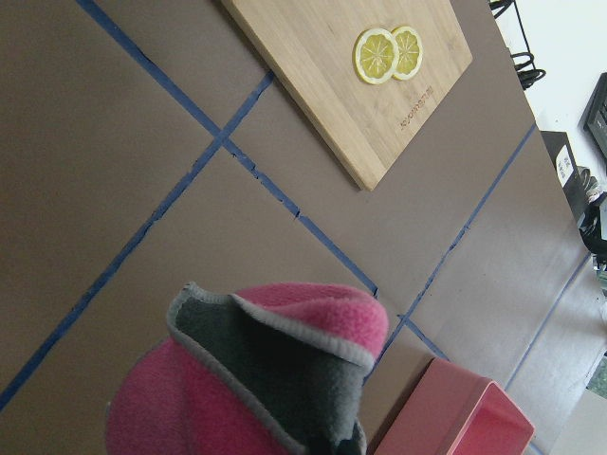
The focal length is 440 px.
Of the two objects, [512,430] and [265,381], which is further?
[512,430]

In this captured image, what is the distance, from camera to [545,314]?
0.925 metres

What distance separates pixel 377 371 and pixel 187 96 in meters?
0.464

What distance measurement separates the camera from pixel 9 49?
0.323m

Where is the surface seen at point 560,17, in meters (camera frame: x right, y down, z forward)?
(0.514, -0.427, 0.881)

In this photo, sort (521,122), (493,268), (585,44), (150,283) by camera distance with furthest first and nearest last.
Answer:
(585,44) → (493,268) → (521,122) → (150,283)

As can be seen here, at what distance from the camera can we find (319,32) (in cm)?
45.0

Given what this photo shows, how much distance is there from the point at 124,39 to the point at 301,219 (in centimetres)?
25.1

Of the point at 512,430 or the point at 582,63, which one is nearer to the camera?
the point at 512,430

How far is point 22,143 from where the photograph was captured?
0.341 m

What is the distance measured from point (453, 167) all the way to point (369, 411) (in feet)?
1.260

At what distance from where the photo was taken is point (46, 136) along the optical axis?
350 mm

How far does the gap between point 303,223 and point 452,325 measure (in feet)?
1.226

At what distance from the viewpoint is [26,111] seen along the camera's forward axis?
13.30 inches

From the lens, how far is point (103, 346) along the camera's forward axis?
0.414 m

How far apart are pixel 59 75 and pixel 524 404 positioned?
41.44 inches

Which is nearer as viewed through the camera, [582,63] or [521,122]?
[521,122]

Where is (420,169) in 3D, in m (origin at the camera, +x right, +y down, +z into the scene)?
(0.159, -0.083, 0.603)

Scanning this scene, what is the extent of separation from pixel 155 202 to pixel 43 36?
156 millimetres

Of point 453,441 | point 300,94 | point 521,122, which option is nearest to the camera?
point 300,94

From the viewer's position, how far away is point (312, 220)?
0.519m

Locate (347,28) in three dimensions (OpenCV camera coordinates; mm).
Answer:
(46, -214, 468)

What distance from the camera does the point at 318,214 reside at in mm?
522
